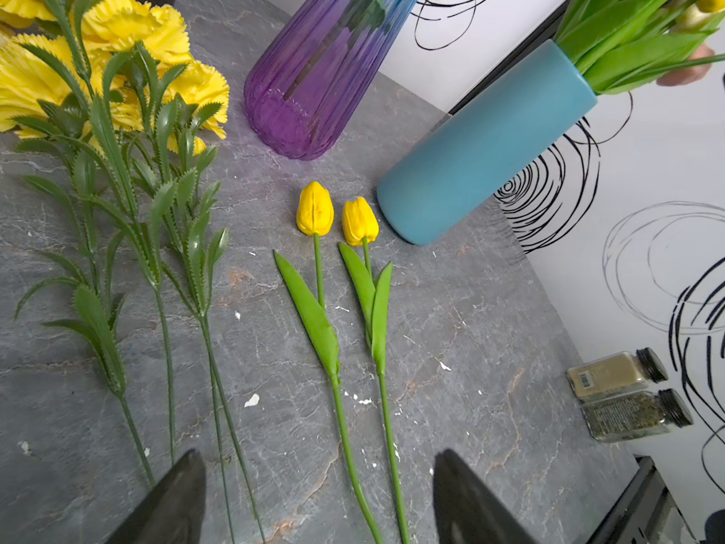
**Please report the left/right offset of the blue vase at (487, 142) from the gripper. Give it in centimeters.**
Right: 16.1 centimeters

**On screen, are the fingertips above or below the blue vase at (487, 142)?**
Below

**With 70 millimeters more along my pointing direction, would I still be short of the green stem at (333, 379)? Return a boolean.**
True

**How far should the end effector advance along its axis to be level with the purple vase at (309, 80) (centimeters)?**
28.5 centimeters

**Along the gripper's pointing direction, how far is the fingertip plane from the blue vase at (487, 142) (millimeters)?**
295 millimeters

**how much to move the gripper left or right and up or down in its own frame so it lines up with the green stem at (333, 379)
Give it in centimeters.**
Right: 0.9 centimeters / down: 10.6 centimeters

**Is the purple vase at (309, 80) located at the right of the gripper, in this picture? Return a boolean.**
False

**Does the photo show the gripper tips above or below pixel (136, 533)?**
Above

